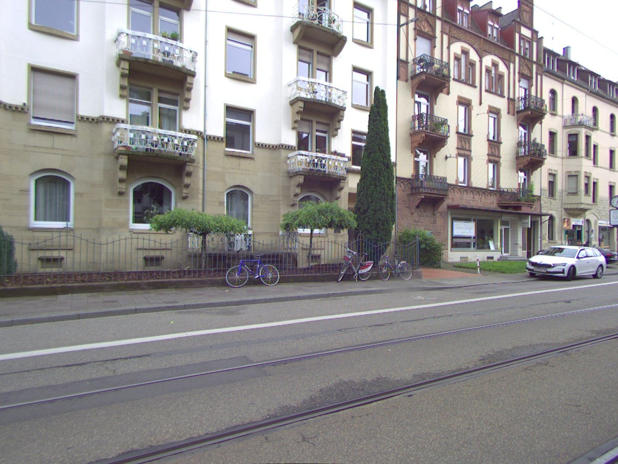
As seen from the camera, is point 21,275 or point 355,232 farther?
point 355,232

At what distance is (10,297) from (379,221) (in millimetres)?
11742

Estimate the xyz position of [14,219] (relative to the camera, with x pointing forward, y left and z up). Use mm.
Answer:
(13323, 10505, 443)

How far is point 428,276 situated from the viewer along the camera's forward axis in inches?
590

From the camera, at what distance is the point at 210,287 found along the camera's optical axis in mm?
9981

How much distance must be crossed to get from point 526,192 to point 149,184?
27423 millimetres

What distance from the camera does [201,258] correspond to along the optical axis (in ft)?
46.8

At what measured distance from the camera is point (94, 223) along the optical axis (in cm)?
1451

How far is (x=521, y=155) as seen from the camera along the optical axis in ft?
96.8

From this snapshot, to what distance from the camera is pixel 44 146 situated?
545 inches

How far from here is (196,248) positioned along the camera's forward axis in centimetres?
1533

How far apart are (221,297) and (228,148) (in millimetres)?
10303

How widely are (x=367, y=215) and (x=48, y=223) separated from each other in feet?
39.3

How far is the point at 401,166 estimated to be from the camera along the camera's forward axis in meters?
23.6

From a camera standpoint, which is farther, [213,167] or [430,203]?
[430,203]

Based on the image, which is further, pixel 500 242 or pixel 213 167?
pixel 500 242

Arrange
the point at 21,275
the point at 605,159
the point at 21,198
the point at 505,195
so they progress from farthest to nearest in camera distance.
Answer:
the point at 605,159
the point at 505,195
the point at 21,198
the point at 21,275

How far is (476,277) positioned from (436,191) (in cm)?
954

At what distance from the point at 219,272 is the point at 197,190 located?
668cm

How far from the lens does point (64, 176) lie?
14.7 m

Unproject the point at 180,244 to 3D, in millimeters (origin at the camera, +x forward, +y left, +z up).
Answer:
(16030, 5456, -524)

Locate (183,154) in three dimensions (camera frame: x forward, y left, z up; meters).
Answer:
(15.21, 5.04, 3.01)

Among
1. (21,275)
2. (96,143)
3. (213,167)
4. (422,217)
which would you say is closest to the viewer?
(21,275)
